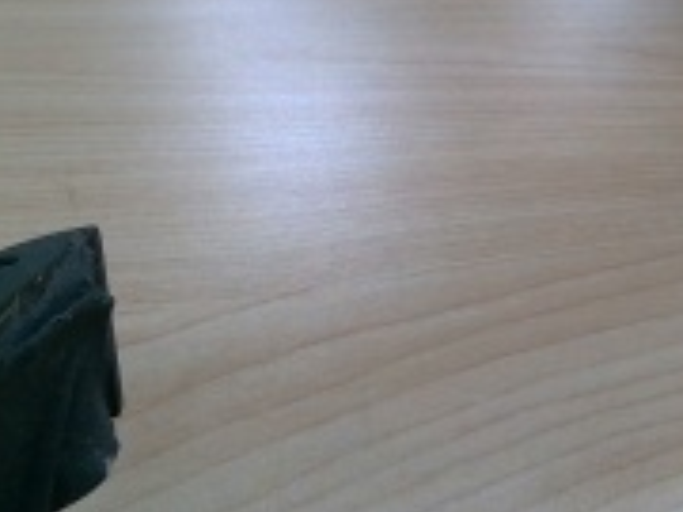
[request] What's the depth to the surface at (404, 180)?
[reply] 8.1 in
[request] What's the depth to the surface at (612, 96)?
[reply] 9.9 in
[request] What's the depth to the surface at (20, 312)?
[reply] 3.0 in
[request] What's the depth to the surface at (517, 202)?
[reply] 8.0 in
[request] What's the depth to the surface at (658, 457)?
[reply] 5.9 in
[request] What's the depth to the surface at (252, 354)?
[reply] 6.2 in
